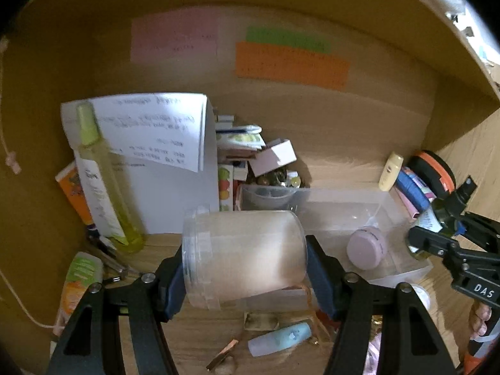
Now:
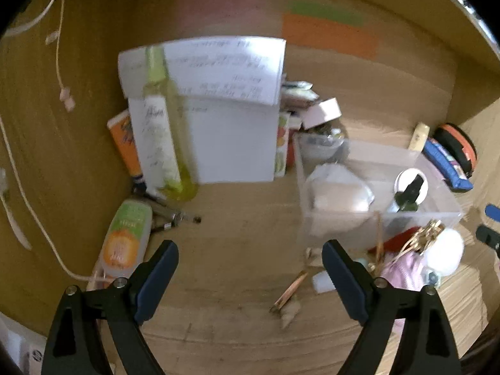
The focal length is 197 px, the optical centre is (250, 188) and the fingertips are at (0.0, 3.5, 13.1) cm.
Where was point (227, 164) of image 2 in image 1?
[171, 217]
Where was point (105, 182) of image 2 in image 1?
[58, 235]
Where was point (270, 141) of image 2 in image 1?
[211, 196]
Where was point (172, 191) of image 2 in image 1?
[120, 243]
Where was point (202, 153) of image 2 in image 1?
[146, 206]
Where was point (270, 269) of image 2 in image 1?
[208, 330]
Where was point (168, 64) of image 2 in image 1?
[99, 122]
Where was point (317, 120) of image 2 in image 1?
[269, 166]
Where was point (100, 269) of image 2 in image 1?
[61, 319]
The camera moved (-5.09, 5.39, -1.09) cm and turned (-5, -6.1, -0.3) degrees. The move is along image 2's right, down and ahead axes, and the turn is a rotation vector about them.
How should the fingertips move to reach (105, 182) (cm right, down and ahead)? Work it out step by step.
Same point in image 1: (58, 235)
Lens distortion: too large to triangulate
Estimated depth ≈ 20.4 cm
Right of the camera ≈ -18.9 cm
Down from the camera ≈ -0.7 cm
From the fingertips = (right, down, depth) - fingertips = (-18.9, -0.7, 20.4) - (0.0, 3.5, 13.1) = (-18.9, -4.2, 7.3) cm
Between the fingers? no
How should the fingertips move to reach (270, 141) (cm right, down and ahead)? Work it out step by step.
Same point in image 1: (211, 196)
Lens distortion: small
With the camera's turn undone = (211, 196) rotated by (5, 6.1, 0.3) degrees = (232, 179)
Shift in x = 232 - 270 = -38 px
Pixels from centre = 232 - 250 = -18 px
Depth = (focal length · move right - pixels from centre · move ahead) / shift = (197 · (-5.09) - (-18) · (-1.09)) / (-38) = (-1002.73 - 19.62) / (-38) = -1022.35 / (-38) = 26.9 cm
Right of the camera = (x - centre x) · depth / focal length = (270 - 250) · 26.9 / 197 = 2.7 cm
Down from the camera = (y - centre y) · depth / focal length = (141 - 188) · 26.9 / 197 = -6.4 cm
From the fingertips = (right, down, depth) - fingertips = (2.7, -6.4, 26.9) - (0.0, 3.5, 13.1) = (2.7, -9.9, 13.8) cm
Between the fingers? no
